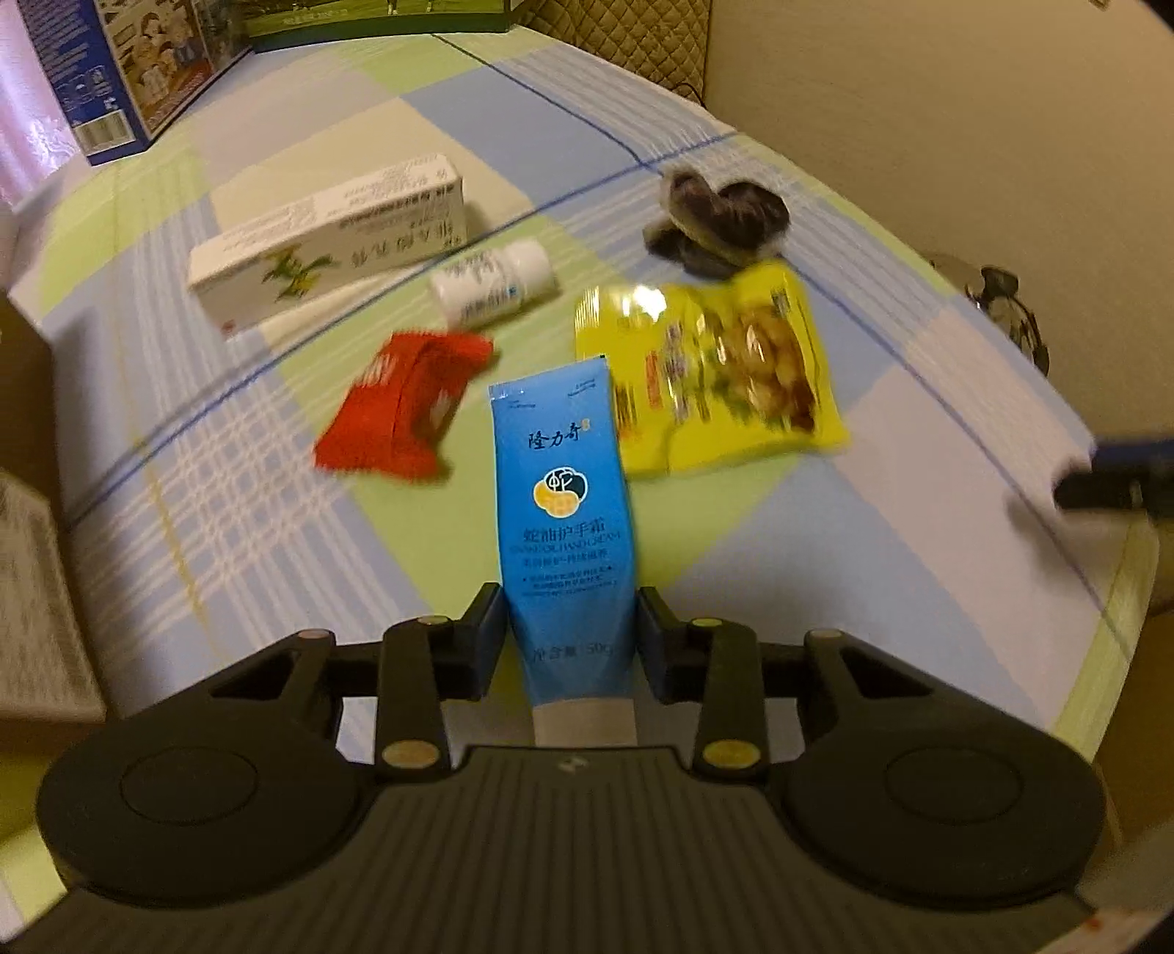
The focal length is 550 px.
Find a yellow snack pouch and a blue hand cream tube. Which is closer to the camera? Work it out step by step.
Yellow snack pouch: pixel (719, 372), depth ≈ 19.5 cm
Blue hand cream tube: pixel (564, 525), depth ≈ 16.0 cm
Compare the depths: 16.0 < 19.5
Closer to the camera: blue hand cream tube
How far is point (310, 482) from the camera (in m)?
0.185
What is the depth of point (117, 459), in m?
0.182
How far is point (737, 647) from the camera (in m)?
0.089
